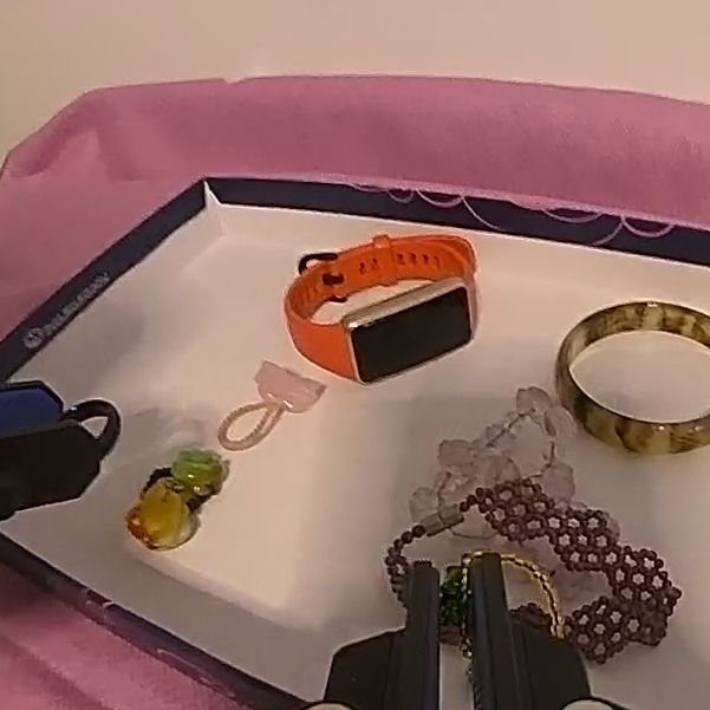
**Question:** Let me know whether the orange watch near (395, 336) exceeds 0.05 m in width. Return a boolean.
**Answer:** true

